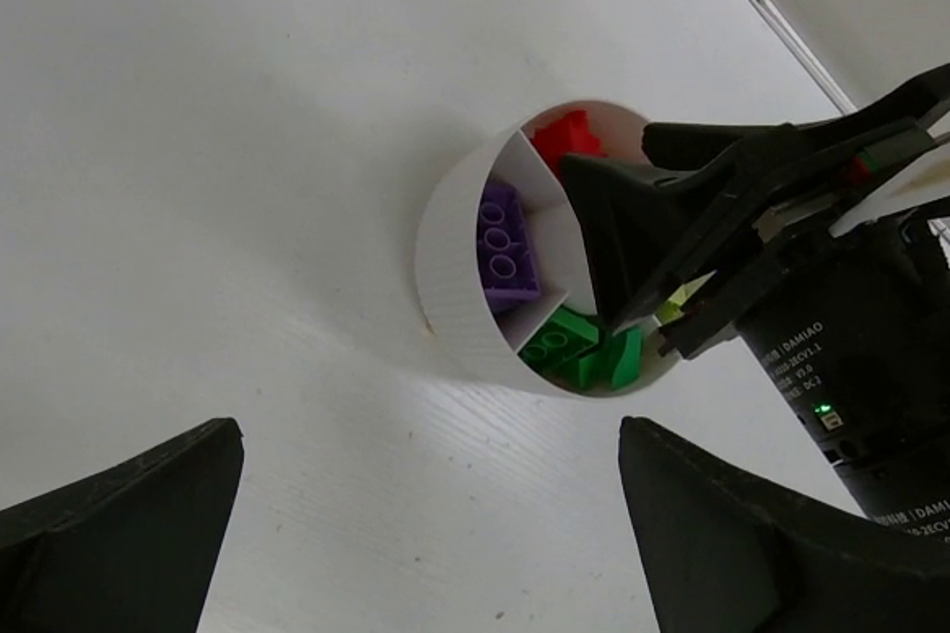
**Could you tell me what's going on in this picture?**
A black robotic gripper reaches over a divided round white container holding colourful toy bricks on a pale surface, with another gripper's jaws at the bottom edge.

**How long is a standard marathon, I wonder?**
A standard marathon is about 42.2 kilometres long.

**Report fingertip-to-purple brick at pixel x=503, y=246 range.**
18.3 cm

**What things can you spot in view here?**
I can see a round white container with dividers, some colourful plastic toy bricks inside it, black robot grippers and a pale tabletop.

